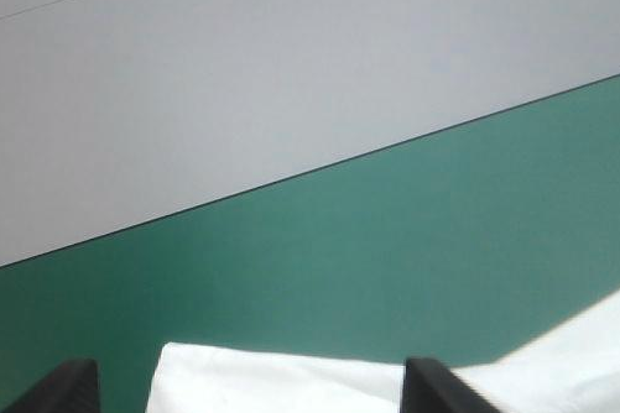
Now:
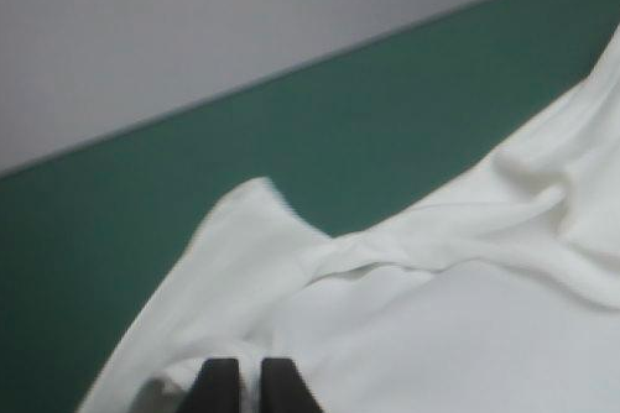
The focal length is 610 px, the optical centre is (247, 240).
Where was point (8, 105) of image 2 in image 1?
[192, 128]
